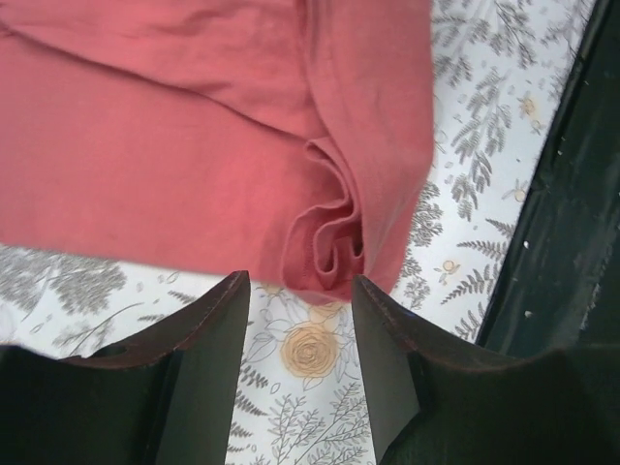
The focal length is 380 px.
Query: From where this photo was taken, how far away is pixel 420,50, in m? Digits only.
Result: 0.244
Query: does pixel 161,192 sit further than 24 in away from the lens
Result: no
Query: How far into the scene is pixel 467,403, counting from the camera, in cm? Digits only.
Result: 5.0
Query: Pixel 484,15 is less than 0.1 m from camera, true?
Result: no
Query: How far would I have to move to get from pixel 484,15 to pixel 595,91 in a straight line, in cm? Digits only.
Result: 9.9
